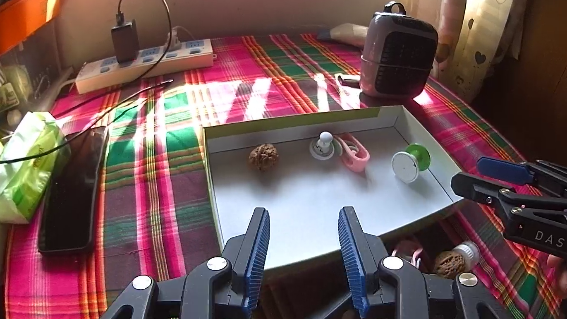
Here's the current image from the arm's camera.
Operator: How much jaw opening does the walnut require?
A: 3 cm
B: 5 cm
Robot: A
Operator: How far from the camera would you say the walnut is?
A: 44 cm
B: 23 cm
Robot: B
